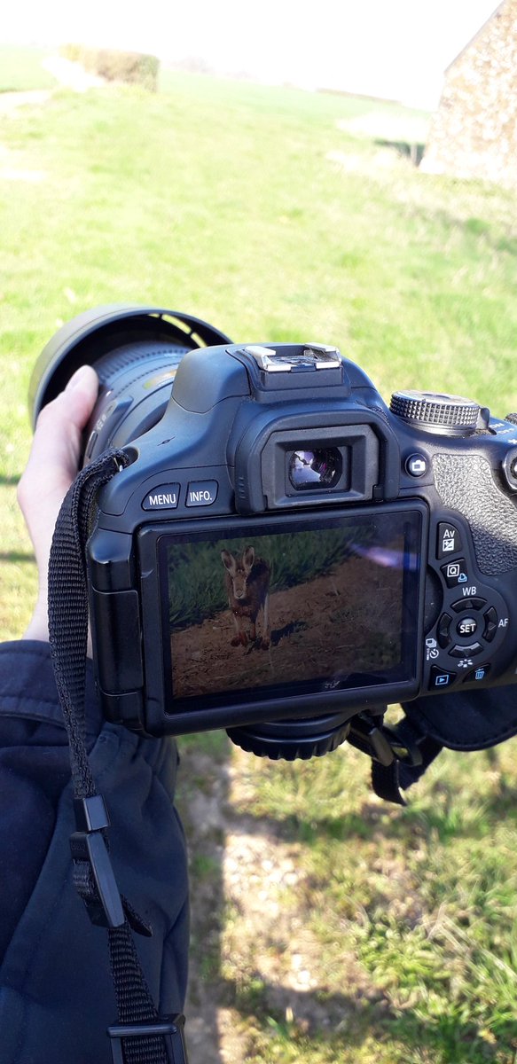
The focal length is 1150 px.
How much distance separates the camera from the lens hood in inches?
16.8in
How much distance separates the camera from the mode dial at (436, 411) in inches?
11.5in
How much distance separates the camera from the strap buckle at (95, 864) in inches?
9.8in
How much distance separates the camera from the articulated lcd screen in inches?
10.9in
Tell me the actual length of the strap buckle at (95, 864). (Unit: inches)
1.1in
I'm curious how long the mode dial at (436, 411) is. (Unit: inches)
0.9in
